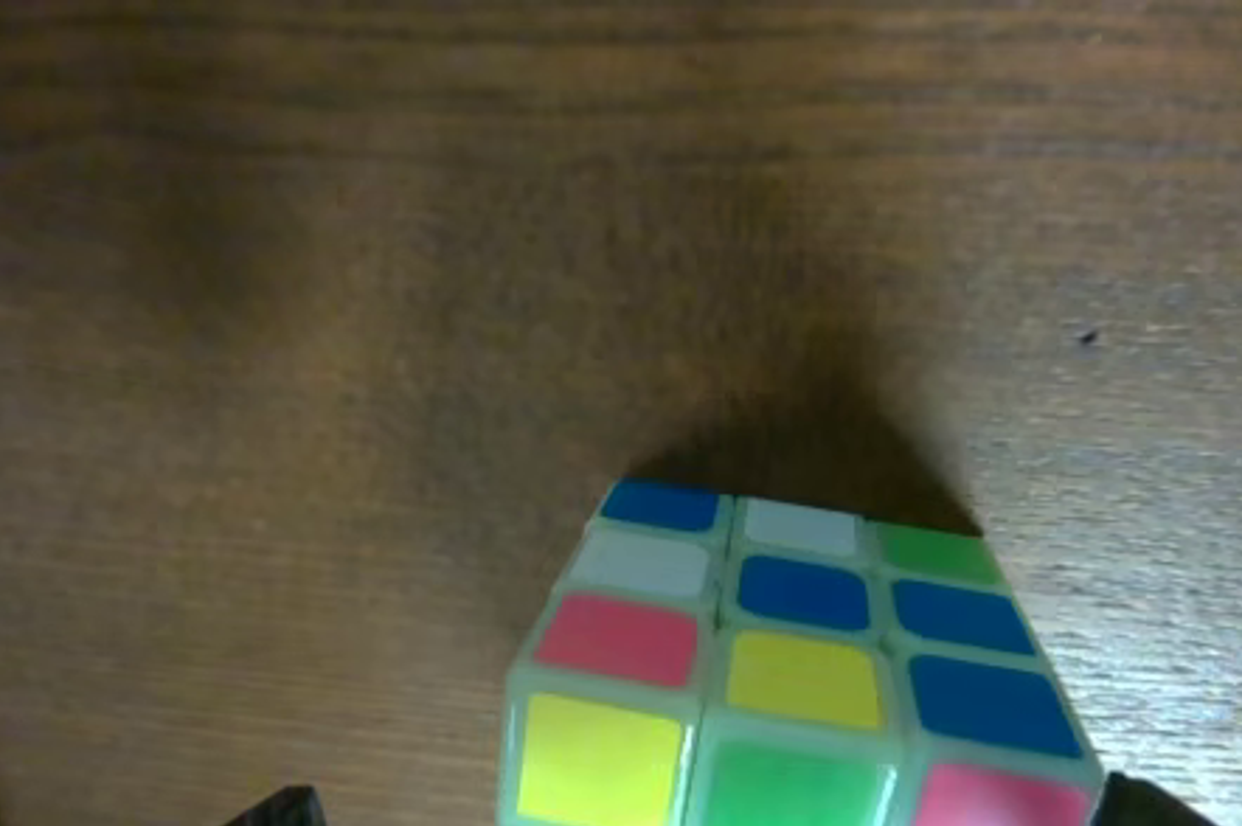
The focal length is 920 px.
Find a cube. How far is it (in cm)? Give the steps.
Position in the image: (805, 774)
Edges: (505, 740), (1096, 788)
Size in the image = √((1096 - 505)² + (788 - 740)²) = 593 px
Actual size ≈ 5.5 cm
Depth = focal length × actual size / size in the image = 920 × 5.5 / 593 = 8.5 cm
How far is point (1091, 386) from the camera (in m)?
0.124
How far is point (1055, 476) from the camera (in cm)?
12.9
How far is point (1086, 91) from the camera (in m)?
0.112
